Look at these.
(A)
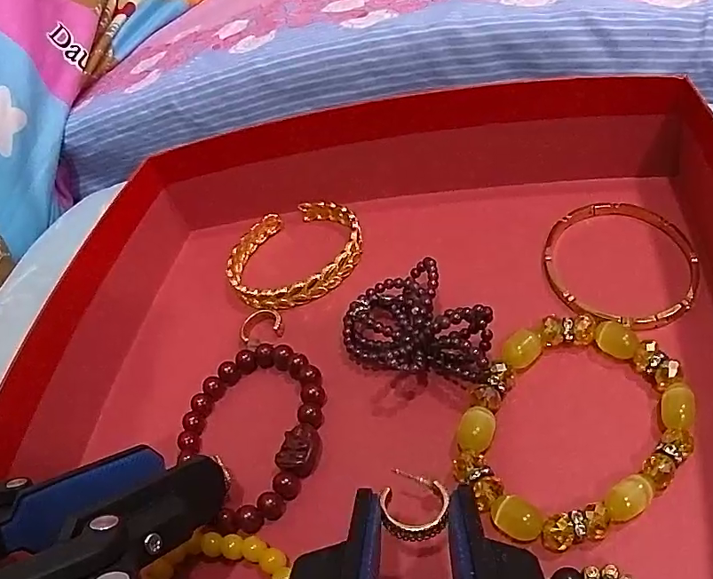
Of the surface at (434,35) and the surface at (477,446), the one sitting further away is the surface at (434,35).
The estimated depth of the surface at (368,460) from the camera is 15.6 centimeters.
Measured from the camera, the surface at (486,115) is 20.6 centimeters away.
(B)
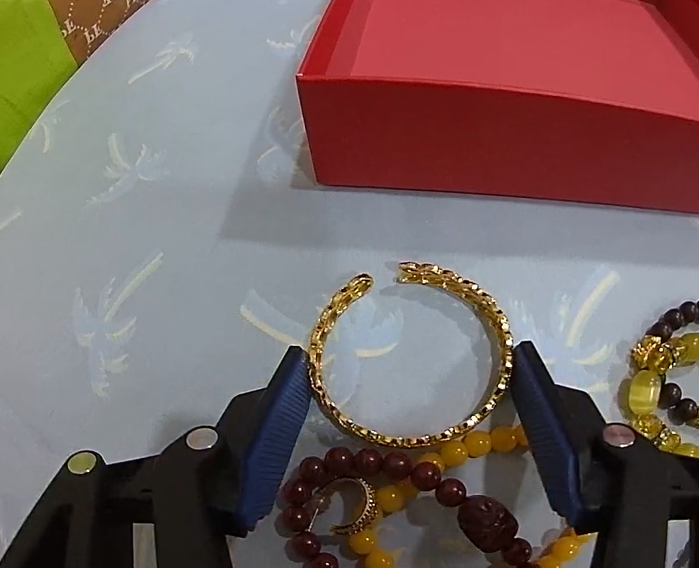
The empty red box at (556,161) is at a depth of 13.2 centimeters.
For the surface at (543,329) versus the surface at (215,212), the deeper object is the surface at (215,212).
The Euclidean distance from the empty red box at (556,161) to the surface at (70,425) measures 19.2 centimeters.
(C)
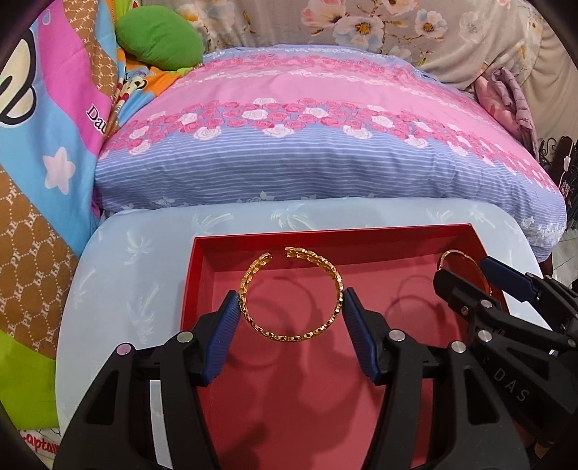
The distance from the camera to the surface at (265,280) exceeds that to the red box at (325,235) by 2.5 centimeters.
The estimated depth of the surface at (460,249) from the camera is 16.6 centimeters.
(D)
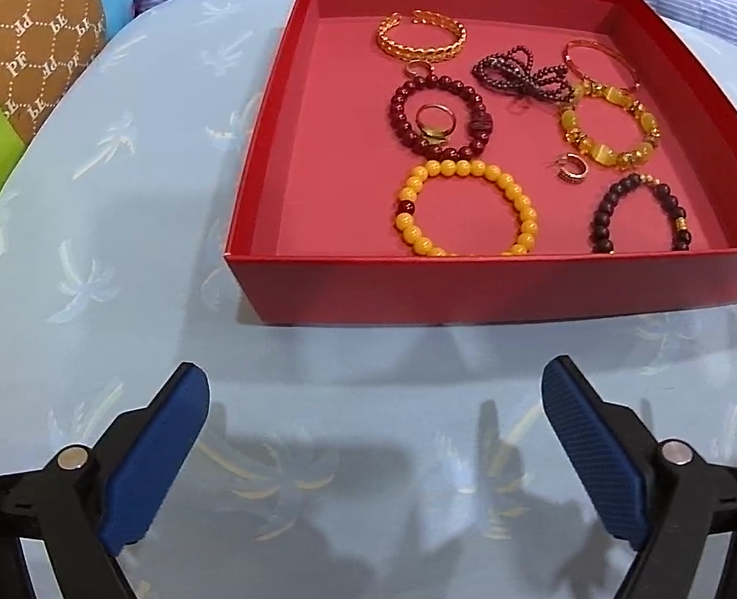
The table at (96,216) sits 20.0 centimeters from the camera.
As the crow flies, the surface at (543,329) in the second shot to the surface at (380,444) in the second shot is 6.2 centimeters.
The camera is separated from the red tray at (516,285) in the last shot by 13.9 centimeters.
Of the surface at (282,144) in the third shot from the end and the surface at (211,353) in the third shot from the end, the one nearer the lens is the surface at (211,353) in the third shot from the end.
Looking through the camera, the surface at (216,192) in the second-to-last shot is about 26.8 centimeters away.
